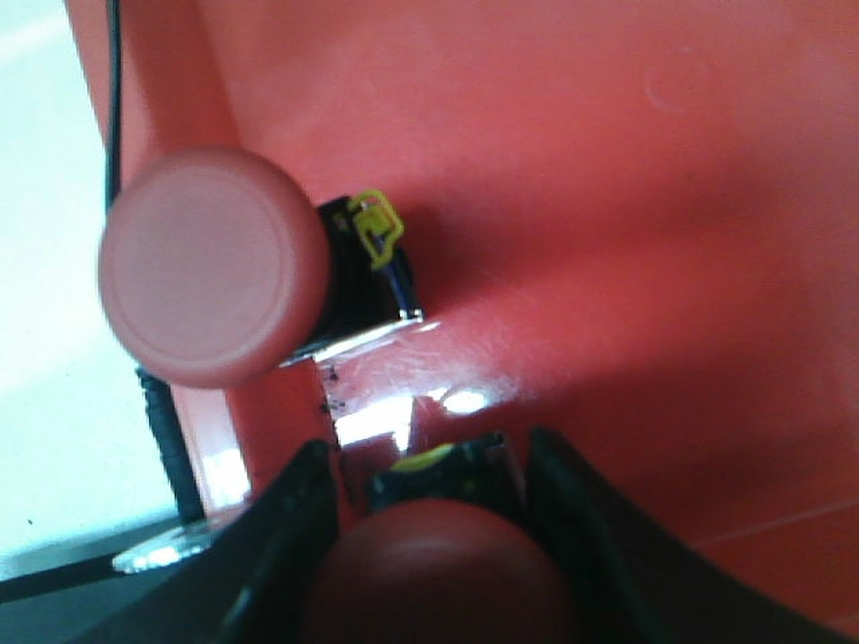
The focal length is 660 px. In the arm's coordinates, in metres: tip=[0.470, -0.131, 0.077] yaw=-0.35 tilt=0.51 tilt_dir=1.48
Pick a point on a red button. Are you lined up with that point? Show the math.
Red button: pixel (438, 577)
Going straight down, the gripper lands at: (442, 487)
Error right in the picture ~ 0.003 m
Error up in the picture ~ -0.008 m
Picture right, in the arm's axes = (cos(yaw), sin(yaw)) = (cos(-0.35), sin(-0.35)) = (0.939, -0.343)
Picture up, in the arm's axes = (-sin(yaw), cos(yaw)) = (0.343, 0.939)
Move = error right * picture right + error up * picture up = 0.003 * (0.939, -0.343) + (-0.008) * (0.343, 0.939) = (0.000, -0.009) m
New position = tip + move = (0.470, -0.131) + (0.000, -0.009) = (0.470, -0.140) m
Length of the move = sqrt(0.000**2 + (-0.009)**2) = 0.009 m
Lined up (within 0.02 m)? 0.009 < 0.02, so yes
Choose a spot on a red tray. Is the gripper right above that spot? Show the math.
Red tray: pixel (643, 201)
Going straight down, the gripper lands at: (442, 487)
Error right in the picture ~ 0.046 m
Error up in the picture ~ 0.063 m
Picture right, in the arm's axes = (cos(yaw), sin(yaw)) = (cos(-0.35), sin(-0.35)) = (0.939, -0.343)
Picture up, in the arm's axes = (-sin(yaw), cos(yaw)) = (0.343, 0.939)
Move = error right * picture right + error up * picture up = 0.046 * (0.939, -0.343) + 0.063 * (0.343, 0.939) = (0.065, 0.043) m
New position = tip + move = (0.470, -0.131) + (0.065, 0.043) = (0.535, -0.088) m
Length of the move = sqrt(0.065**2 + 0.043**2) = 0.078 m
Lined up (within 0.02 m)? 0.078 >= 0.02, so no
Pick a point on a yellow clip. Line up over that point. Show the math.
Yellow clip: pixel (375, 228)
Going straight down, the gripper lands at: (442, 487)
Error right in the picture ~ -0.014 m
Error up in the picture ~ 0.051 m
Picture right, in the arm's axes = (cos(yaw), sin(yaw)) = (cos(-0.35), sin(-0.35)) = (0.939, -0.343)
Picture up, in the arm's axes = (-sin(yaw), cos(yaw)) = (0.343, 0.939)
Move = error right * picture right + error up * picture up = -0.014 * (0.939, -0.343) + 0.051 * (0.343, 0.939) = (0.004, 0.053) m
New position = tip + move = (0.470, -0.131) + (0.004, 0.053) = (0.474, -0.078) m
Length of the move = sqrt(0.004**2 + 0.053**2) = 0.053 m
Lined up before the move (within 0.02 m)? 0.053 >= 0.02, so no
